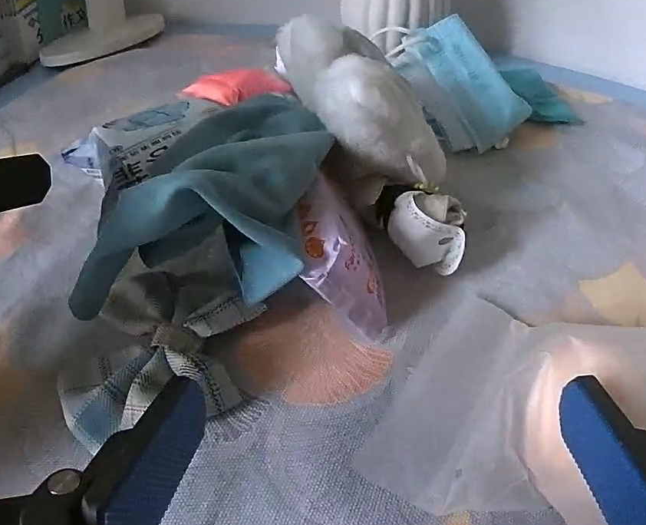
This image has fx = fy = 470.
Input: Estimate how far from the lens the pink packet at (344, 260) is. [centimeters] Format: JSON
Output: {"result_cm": 15.8}
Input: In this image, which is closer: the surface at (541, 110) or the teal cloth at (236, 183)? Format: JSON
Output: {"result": "teal cloth at (236, 183)"}
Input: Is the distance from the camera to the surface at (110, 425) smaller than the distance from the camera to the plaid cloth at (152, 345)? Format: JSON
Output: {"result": true}
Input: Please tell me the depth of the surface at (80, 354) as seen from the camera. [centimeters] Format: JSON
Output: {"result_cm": 17.0}
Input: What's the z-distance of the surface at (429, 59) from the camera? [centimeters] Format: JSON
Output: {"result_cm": 25.6}
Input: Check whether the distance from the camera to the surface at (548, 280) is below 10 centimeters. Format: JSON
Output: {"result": false}
